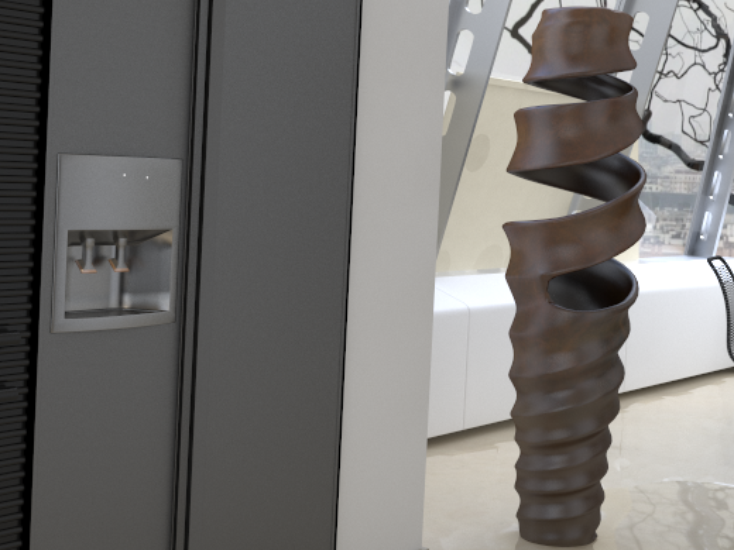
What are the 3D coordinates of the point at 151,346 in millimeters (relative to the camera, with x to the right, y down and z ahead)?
(-515, 169, 3078)

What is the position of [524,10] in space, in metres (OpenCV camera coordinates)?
(0.79, -1.34, 6.22)

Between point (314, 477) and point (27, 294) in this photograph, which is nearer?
point (27, 294)

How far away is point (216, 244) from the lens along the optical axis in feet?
10.5

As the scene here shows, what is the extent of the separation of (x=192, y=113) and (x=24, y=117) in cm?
46

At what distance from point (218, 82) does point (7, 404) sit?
3.02ft

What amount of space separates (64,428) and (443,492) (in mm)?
2290

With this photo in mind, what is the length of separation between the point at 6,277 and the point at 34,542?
603 mm

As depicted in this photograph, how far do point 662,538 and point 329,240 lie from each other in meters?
1.77

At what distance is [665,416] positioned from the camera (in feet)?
21.7

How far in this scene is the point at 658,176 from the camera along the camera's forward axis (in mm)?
7997

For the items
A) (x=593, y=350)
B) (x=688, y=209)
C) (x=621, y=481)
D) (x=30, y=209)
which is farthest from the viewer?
(x=688, y=209)

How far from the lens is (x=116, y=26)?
290 centimetres

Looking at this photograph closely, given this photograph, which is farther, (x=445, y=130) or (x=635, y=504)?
(x=445, y=130)

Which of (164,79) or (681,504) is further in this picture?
(681,504)

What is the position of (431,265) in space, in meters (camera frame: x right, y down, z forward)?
(0.20, -0.03, 3.91)

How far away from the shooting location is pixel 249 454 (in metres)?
3.36

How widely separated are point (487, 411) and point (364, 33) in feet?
9.24

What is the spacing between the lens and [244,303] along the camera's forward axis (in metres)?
3.30

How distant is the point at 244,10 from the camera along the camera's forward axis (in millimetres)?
3193

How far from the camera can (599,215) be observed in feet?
13.3

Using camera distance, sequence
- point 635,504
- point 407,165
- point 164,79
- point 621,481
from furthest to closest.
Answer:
point 621,481, point 635,504, point 407,165, point 164,79

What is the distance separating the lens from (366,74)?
3.60 metres
